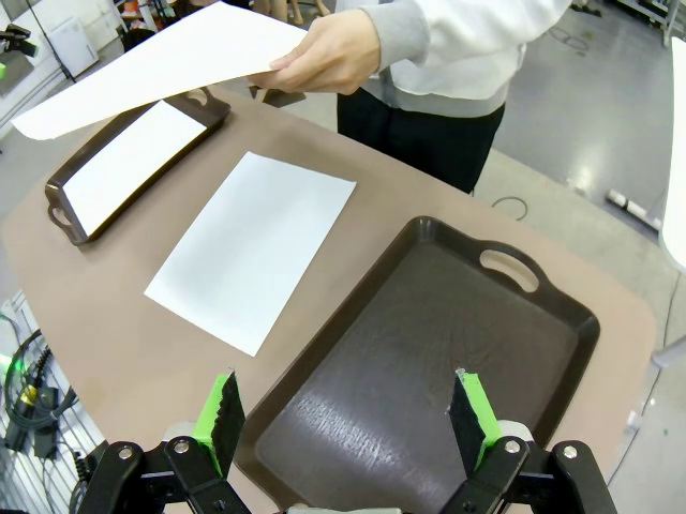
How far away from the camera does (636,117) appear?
1.635 metres

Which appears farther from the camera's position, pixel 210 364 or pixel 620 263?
pixel 620 263

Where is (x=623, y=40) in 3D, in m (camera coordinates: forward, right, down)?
(2.030, 2.220, -1.773)

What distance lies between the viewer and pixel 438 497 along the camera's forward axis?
0.352 m

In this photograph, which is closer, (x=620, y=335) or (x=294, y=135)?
(x=620, y=335)

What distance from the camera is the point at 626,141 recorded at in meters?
1.568

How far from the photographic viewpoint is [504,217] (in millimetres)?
489

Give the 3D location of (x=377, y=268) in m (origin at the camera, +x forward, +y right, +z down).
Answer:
(0.462, 0.049, -0.001)

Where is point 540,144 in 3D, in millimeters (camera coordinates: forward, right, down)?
(1673, 1000, -613)

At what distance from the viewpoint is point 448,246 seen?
482 mm

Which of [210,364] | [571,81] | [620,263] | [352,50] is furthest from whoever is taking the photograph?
[571,81]

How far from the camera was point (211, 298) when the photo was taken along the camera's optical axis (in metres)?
0.484

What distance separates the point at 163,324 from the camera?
1.557 ft

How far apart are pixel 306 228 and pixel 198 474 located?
0.435 metres

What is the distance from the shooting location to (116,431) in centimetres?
41.8

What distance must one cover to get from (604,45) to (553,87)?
0.900 m

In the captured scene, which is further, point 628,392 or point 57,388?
point 57,388

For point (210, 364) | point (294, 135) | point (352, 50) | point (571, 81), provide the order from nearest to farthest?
1. point (352, 50)
2. point (210, 364)
3. point (294, 135)
4. point (571, 81)

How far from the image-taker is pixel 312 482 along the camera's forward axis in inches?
15.68

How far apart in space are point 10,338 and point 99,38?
3307 mm

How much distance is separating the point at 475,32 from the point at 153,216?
0.513 m

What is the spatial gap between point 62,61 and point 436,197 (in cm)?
353.0

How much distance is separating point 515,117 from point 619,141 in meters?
0.591
